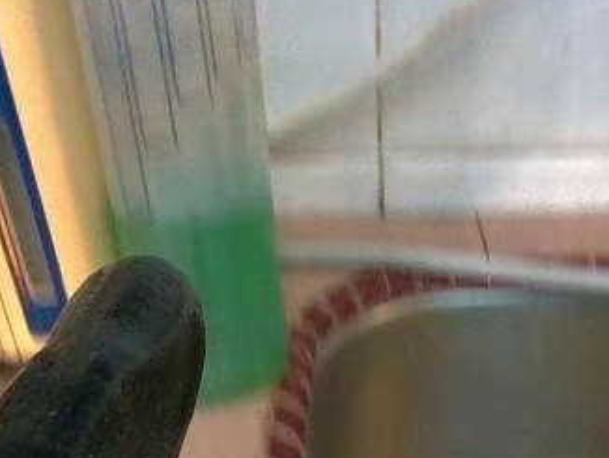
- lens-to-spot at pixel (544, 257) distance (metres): 0.401
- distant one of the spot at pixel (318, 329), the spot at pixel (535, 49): spot at pixel (535, 49)
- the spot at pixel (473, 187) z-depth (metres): 0.452
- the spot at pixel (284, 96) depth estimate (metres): 0.438
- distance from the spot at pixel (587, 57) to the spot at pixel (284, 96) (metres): 0.174
